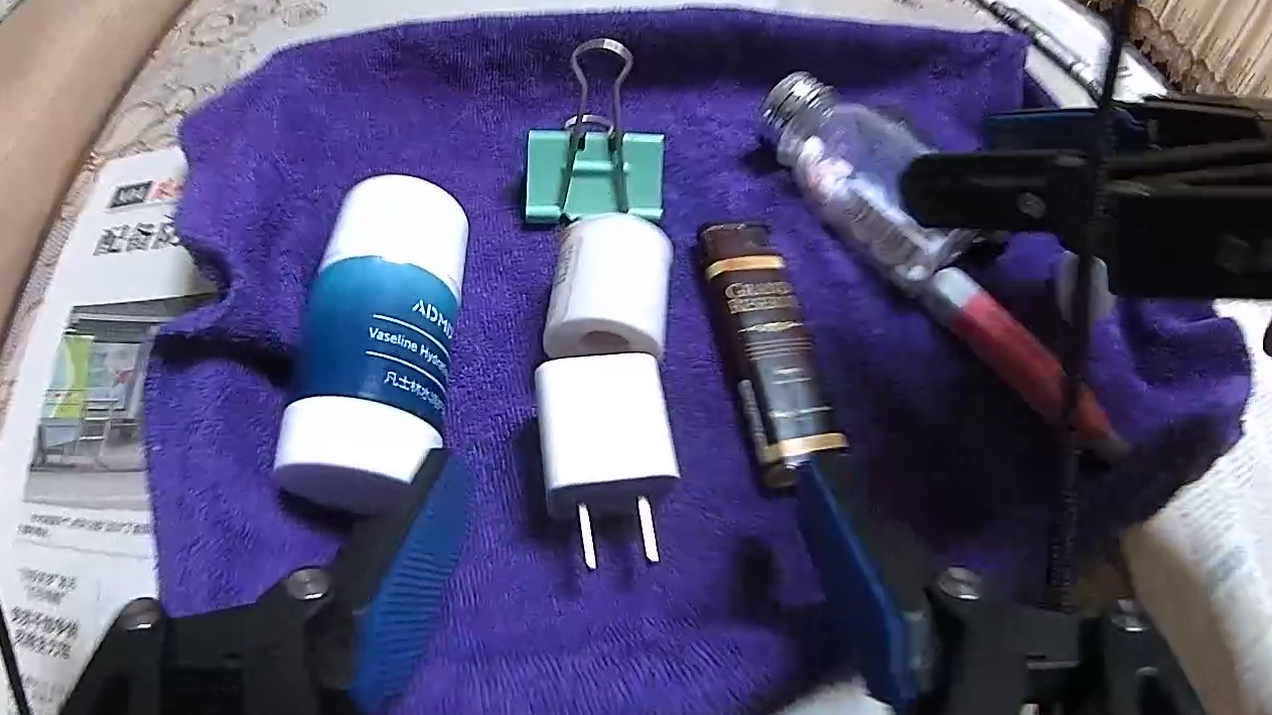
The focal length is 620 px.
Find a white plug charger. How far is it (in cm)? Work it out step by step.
Location: (600, 409)
Opposite edges: (542, 466), (675, 453)
Size in pixels = sqrt((675 - 542)^2 + (466 - 453)^2) = 134 px
Real size: about 2.6 cm
Distance = focal length * real size / size in pixels = 620 * 2.6 / 134 = 12.0 cm
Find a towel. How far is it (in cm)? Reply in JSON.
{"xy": [460, 104], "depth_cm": 20.1}
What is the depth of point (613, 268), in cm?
14.2
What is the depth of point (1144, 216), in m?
0.080
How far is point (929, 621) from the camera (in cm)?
6.7
